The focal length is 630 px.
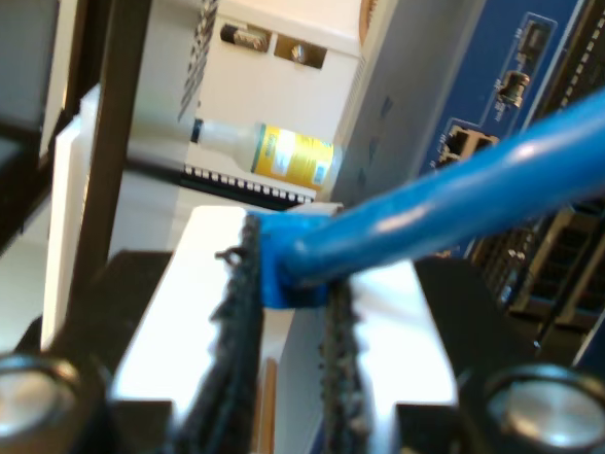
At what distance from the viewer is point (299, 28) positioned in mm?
2692

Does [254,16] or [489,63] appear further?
[254,16]

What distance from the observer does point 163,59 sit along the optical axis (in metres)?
0.396

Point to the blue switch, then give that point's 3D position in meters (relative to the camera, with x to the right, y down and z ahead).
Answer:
(509, 101), at (0.107, -0.065, 0.325)

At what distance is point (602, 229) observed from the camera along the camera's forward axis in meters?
0.333

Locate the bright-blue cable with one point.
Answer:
(468,183)

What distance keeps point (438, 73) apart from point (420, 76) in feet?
0.121

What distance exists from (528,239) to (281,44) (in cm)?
253.0

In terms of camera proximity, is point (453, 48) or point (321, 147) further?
point (321, 147)

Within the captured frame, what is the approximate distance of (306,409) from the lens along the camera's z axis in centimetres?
45.8

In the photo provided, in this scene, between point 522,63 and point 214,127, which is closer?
point 522,63

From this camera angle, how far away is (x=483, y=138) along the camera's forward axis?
0.333 metres

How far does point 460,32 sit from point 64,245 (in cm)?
24.1

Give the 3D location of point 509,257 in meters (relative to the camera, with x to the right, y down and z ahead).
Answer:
(0.114, 0.017, 0.345)

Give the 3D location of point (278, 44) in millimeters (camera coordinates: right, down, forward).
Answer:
(-104, -789, 2732)

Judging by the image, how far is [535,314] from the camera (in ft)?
1.171

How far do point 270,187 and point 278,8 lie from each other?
179.4 cm

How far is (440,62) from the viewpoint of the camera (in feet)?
1.147

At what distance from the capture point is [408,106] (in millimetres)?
392
